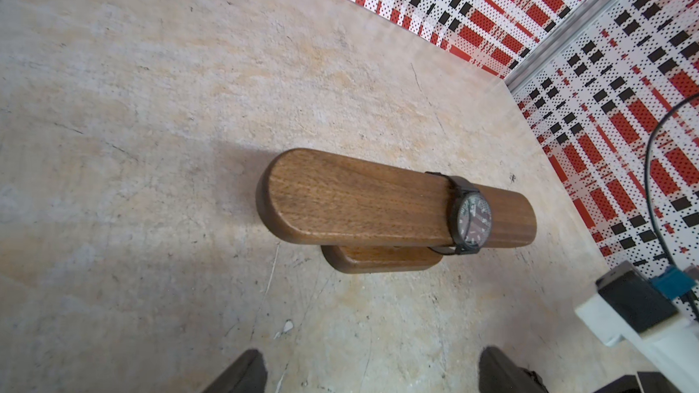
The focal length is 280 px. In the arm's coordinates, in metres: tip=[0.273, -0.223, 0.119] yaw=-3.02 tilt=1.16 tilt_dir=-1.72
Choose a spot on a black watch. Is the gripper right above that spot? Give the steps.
Black watch: at (469, 210)
Where the gripper would land: (279, 387)
Gap right in the image: about 0.092 m
Gap up in the image: about 0.099 m
Image right, in the arm's axes = (cos(yaw), sin(yaw)) = (cos(-3.02), sin(-3.02)) = (-0.993, -0.121)
Image up, in the arm's axes = (-sin(yaw), cos(yaw)) = (0.121, -0.993)
Move = gap right * image right + gap up * image up = 0.092 * (-0.993, -0.121) + 0.099 * (0.121, -0.993) = (-0.079, -0.109) m
New position = tip + move = (0.273, -0.223) + (-0.079, -0.109) = (0.194, -0.332) m
Distance to move = sqrt((-0.079)^2 + (-0.109)^2) = 0.135 m
Lined up (within 0.02 m)? 0.135 >= 0.02, so no
